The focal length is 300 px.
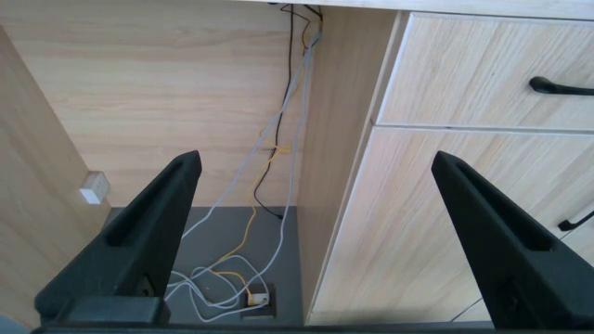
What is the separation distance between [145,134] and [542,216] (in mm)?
1012

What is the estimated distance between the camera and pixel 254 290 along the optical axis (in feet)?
3.455

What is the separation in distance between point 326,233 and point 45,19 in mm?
810

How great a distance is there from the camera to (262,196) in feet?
3.995

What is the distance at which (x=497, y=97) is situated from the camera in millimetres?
333

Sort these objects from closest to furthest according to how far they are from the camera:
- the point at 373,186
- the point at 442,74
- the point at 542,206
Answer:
1. the point at 442,74
2. the point at 373,186
3. the point at 542,206

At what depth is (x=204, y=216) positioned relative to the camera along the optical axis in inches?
47.58

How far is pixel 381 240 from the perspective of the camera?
550mm

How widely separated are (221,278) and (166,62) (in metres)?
0.700

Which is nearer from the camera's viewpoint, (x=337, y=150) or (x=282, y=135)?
(x=337, y=150)

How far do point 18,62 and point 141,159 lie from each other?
15.59 inches

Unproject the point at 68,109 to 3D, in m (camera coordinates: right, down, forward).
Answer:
(-0.661, -0.197, 0.902)

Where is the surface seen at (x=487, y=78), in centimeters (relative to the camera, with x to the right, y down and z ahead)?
(19.3, -10.0, 31.5)

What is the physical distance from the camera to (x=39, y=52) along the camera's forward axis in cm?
78.0

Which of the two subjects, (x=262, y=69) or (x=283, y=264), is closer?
(x=262, y=69)

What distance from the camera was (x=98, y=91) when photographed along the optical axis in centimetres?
86.5

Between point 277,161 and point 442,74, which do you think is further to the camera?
point 277,161

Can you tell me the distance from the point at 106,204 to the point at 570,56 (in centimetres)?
132.1

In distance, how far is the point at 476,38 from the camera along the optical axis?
0.929ft

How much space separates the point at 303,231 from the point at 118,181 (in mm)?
695

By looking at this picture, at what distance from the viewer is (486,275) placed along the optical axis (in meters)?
0.097

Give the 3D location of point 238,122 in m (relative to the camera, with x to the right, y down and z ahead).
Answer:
(-0.177, -0.164, 0.960)

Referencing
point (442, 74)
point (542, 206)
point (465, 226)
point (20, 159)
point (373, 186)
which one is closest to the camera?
point (465, 226)
